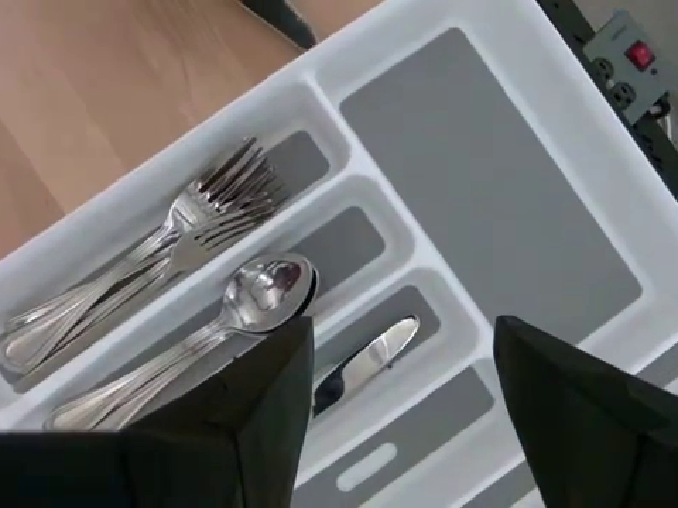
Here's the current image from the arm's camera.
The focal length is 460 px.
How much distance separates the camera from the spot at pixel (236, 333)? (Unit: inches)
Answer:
10.6 inches
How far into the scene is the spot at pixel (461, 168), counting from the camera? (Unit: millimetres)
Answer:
282 millimetres
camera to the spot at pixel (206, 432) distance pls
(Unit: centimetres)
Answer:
5.6 centimetres
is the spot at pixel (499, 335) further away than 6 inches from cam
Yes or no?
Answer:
No
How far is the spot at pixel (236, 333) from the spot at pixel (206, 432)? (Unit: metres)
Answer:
0.219 metres
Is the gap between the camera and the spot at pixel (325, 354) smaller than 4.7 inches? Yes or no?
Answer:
No
